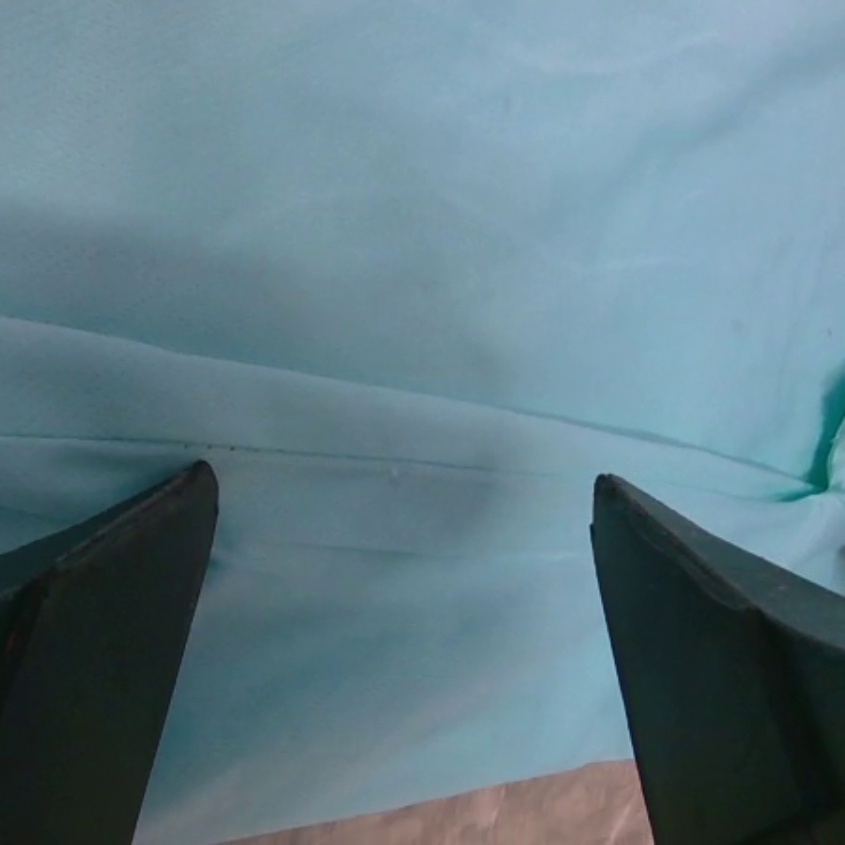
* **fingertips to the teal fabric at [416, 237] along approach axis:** 59 mm
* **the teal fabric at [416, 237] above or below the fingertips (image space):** above
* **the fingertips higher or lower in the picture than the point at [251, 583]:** higher
